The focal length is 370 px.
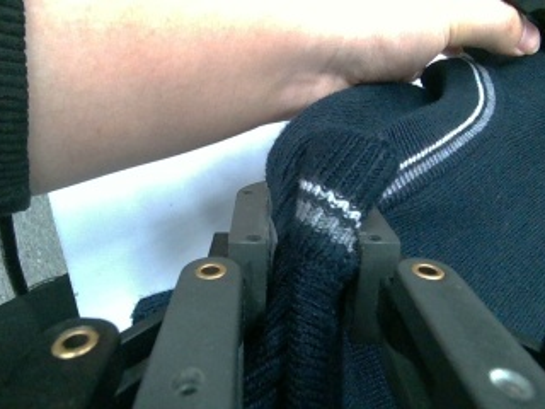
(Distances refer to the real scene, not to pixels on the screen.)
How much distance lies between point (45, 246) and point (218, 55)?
0.878 meters

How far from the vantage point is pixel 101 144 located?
4.57 inches

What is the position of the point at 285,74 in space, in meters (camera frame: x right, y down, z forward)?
(0.005, -0.048, 0.136)

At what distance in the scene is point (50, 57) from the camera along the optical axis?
0.315ft

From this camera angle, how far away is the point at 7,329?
0.208m

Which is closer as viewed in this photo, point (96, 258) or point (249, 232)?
point (249, 232)

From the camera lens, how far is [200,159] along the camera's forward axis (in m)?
0.220

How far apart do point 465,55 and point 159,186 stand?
17.9 centimetres

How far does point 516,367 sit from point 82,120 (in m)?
0.116

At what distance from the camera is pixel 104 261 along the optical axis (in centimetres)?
17.7

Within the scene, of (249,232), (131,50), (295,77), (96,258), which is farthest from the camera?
(96,258)

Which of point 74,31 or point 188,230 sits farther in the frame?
point 188,230

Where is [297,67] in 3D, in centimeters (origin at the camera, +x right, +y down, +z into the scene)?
(0.9, -5.1, 13.8)

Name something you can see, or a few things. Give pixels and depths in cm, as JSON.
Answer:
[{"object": "garment", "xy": [317, 230], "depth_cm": 8.3}]

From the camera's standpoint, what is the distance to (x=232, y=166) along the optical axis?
22.1 cm

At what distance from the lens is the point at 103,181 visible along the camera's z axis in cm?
20.2

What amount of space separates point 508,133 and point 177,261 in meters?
0.167

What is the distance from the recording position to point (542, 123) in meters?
0.183
